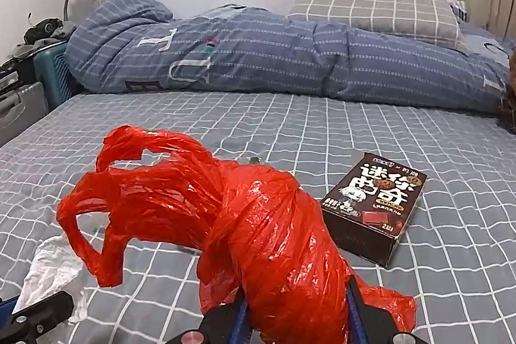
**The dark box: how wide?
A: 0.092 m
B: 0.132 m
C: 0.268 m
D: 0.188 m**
A: 0.092 m

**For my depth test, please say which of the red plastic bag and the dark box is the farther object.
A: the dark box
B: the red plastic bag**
A: the dark box

